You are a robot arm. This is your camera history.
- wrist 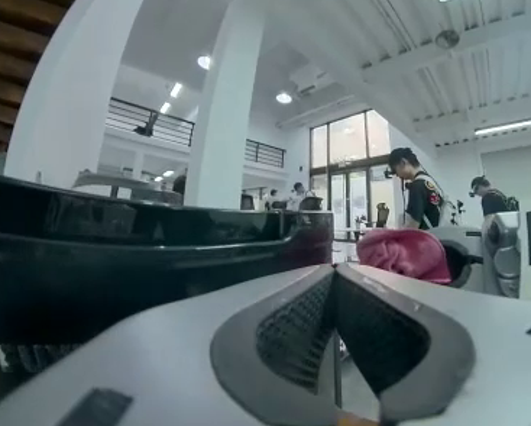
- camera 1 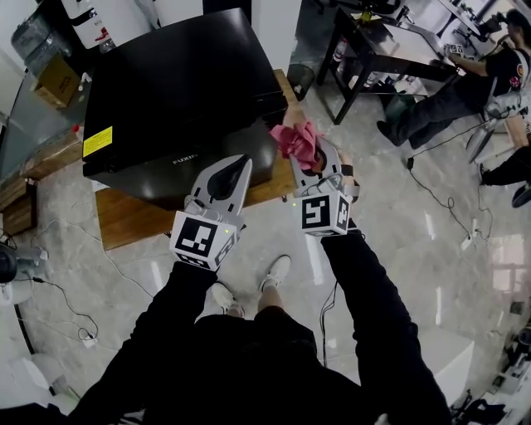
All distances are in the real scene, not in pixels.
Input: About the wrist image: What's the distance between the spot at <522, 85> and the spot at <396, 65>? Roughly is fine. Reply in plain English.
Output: The distance of the spot at <522, 85> from the spot at <396, 65> is about 2.2 meters.
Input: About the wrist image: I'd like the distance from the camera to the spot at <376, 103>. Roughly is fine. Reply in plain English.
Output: The distance from the camera to the spot at <376, 103> comes out to 2.4 meters.
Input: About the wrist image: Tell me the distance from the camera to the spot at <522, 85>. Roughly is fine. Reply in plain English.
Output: The spot at <522, 85> lies at roughly 1.3 meters from the camera.
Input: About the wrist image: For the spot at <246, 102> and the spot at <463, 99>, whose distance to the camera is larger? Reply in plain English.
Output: Of the spot at <246, 102> and the spot at <463, 99>, the one with the larger depth is the spot at <463, 99>.
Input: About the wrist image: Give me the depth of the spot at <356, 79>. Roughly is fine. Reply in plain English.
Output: Measured from the camera, the spot at <356, 79> is 1.9 meters away.
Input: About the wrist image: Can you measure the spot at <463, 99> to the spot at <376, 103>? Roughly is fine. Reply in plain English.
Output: The segment joining the spot at <463, 99> and the spot at <376, 103> has a length of 1.5 meters.
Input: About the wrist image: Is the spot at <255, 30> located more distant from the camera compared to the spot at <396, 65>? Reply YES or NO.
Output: NO
